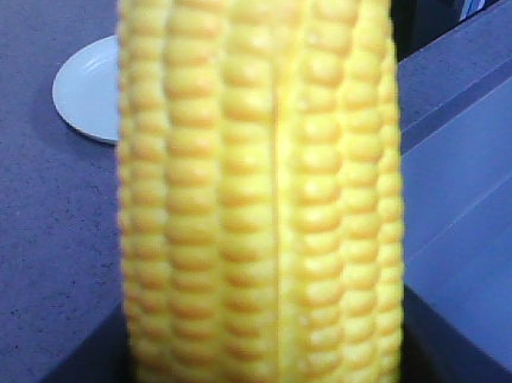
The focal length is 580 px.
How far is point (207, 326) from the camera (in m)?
0.087
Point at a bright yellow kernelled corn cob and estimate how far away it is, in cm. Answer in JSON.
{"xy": [260, 205], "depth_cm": 8.4}
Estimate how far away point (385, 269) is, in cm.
9.5
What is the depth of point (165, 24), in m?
0.084
